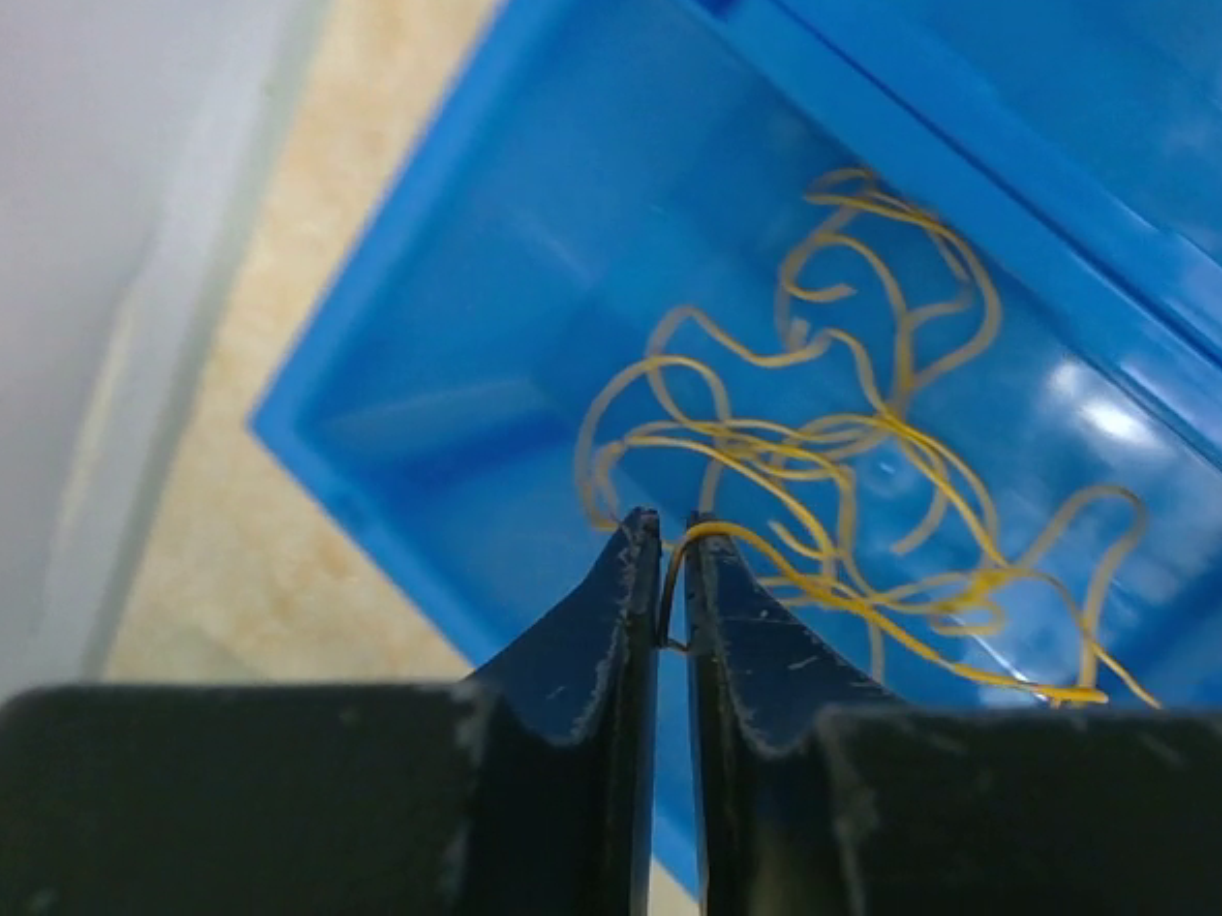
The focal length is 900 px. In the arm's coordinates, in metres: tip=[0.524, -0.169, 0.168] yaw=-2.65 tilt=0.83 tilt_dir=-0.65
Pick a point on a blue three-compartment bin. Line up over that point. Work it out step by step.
Blue three-compartment bin: at (1202, 110)
Going straight down, the gripper lands at: (857, 430)
Gap right in the image ≈ 0.087 m
Gap up in the image ≈ 0.089 m
Image right, in the arm's axes = (cos(yaw), sin(yaw)) = (cos(-2.65), sin(-2.65)) = (-0.882, -0.472)
Image up, in the arm's axes = (-sin(yaw), cos(yaw)) = (0.472, -0.882)
Move = gap right × image right + gap up × image up = 0.087 × (-0.882, -0.472) + 0.089 × (0.472, -0.882) = (-0.035, -0.120) m
Target = tip + move = (0.524, -0.169) + (-0.035, -0.120) = (0.489, -0.289) m
Distance to move = √((-0.035)² + (-0.120)²) = 0.125 m
Lined up to begin with (within 0.02 m)? 0.125 ≥ 0.02, so no
